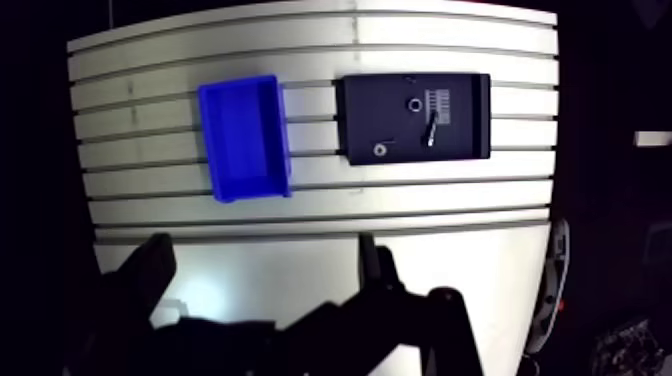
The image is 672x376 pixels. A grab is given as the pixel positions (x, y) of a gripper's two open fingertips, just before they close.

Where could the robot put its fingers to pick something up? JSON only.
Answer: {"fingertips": [[202, 145], [229, 142]]}

